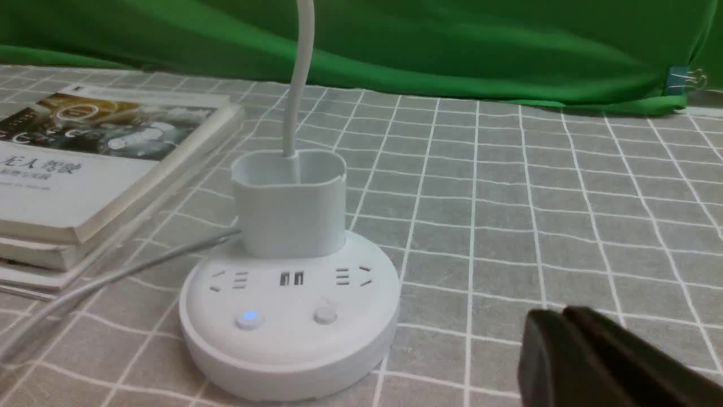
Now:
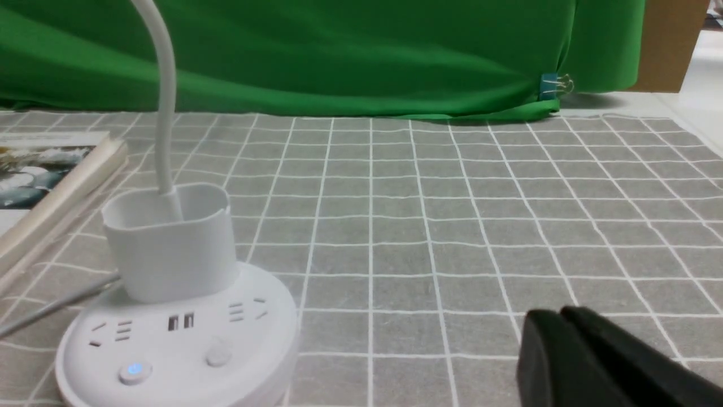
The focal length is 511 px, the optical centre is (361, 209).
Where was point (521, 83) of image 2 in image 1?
[646, 75]
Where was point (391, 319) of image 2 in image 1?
[491, 303]
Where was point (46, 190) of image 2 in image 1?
[173, 145]
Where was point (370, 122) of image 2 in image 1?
[477, 105]
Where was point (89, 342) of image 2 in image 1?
[209, 287]
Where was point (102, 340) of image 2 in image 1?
[221, 286]
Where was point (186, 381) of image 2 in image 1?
[296, 333]
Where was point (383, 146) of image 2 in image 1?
[490, 130]
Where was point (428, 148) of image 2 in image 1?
[539, 136]
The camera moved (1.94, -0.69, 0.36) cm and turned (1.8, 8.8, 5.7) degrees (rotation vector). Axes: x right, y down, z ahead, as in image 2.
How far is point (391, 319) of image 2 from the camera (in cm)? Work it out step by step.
Same point in image 1: (491, 303)
Lens distortion: small
With the camera's turn undone = (491, 303) rotated by (-1.8, -8.8, -5.7) degrees = (420, 308)
Parallax in x = 420 - 391 = 29 px
Pixels from centre = 420 - 361 = 59 px
Depth = (focal length · move right - pixels from centre · move ahead) / parallax = (511 · 1.94 - 59 · 0.36) / 29 = (991.34 - 21.24) / 29 = 970.1 / 29 = 33.5 cm
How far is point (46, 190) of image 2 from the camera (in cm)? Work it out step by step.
Same point in image 1: (173, 145)
Lens distortion: small
With the camera's turn undone = (173, 145) rotated by (-1.8, -8.8, -5.7) degrees = (73, 182)
Parallax in x = 73 - 46 = 27 px
Pixels from centre = 73 - 361 = -288 px
Depth = (focal length · move right - pixels from centre · move ahead) / parallax = (511 · 1.94 - (-288) · 0.36) / 27 = (991.34 - (-103.68)) / 27 = 1095.02 / 27 = 40.6 cm
